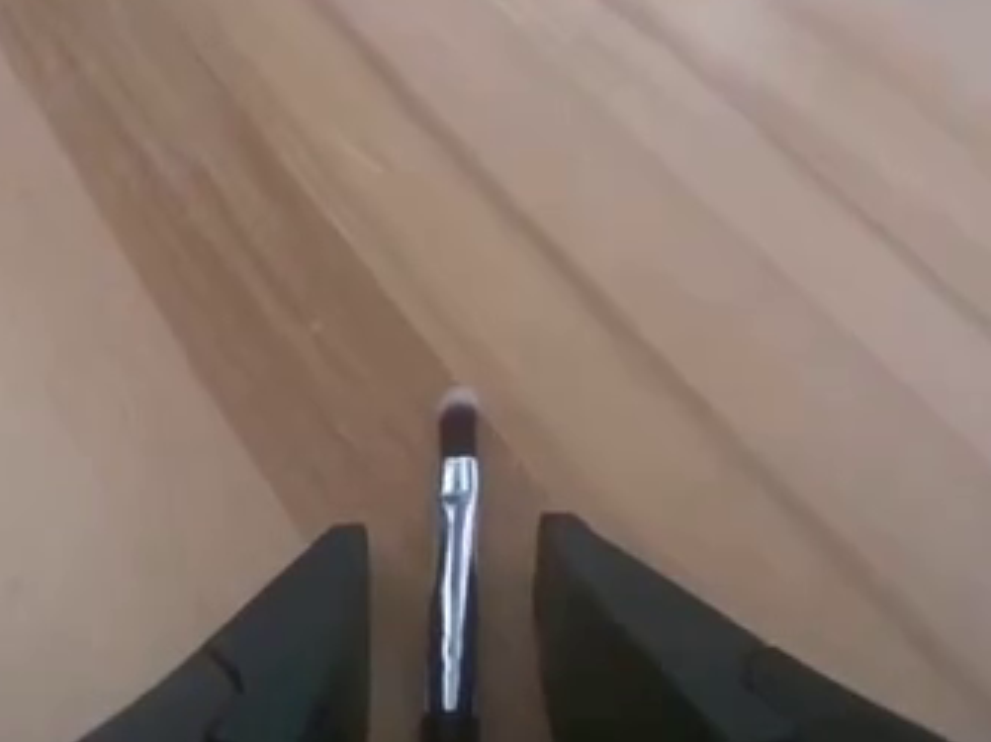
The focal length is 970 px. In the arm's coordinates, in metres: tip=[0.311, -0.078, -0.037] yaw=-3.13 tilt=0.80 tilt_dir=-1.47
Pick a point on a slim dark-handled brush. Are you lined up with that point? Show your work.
Slim dark-handled brush: at (455, 506)
Where the gripper would land if it went straight down: (462, 568)
Error right in the picture ~ 0.000 m
Error up in the picture ~ -0.001 m
Picture right, in the arm's axes = (cos(yaw), sin(yaw)) = (cos(-3.13), sin(-3.13)) = (-1.000, -0.012)
Picture up, in the arm's axes = (-sin(yaw), cos(yaw)) = (0.012, -1.000)
Move = error right * picture right + error up * picture up = 0.000 * (-1.000, -0.012) + (-0.001) * (0.012, -1.000) = (0.000, 0.001) m
New position = tip + move = (0.311, -0.078) + (0.000, 0.001) = (0.311, -0.077) m
Length of the move = sqrt(0.000**2 + 0.001**2) = 0.001 m
Lined up (within 0.02 m)? 0.001 < 0.02, so yes
